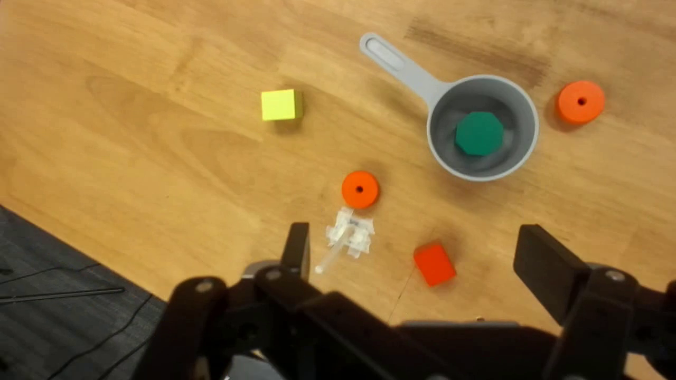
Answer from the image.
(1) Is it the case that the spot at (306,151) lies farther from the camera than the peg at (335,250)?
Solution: Yep.
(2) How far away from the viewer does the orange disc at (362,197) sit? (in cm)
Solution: 37.5
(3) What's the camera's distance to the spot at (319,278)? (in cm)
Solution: 40.9
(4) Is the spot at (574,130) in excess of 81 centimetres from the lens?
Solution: Nope.
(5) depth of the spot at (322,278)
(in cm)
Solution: 40.8
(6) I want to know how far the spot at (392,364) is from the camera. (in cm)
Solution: 7.3
